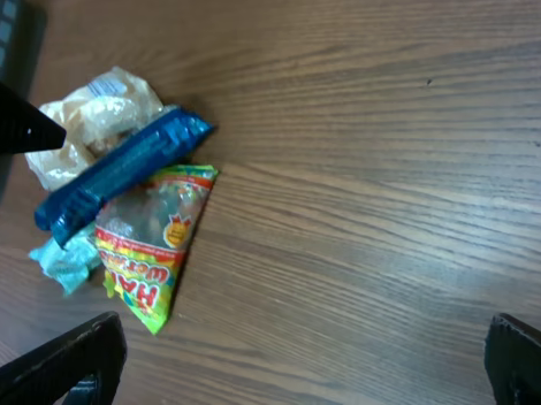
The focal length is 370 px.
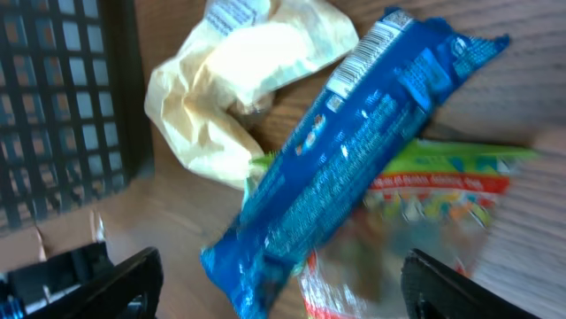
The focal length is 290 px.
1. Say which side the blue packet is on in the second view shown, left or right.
Right.
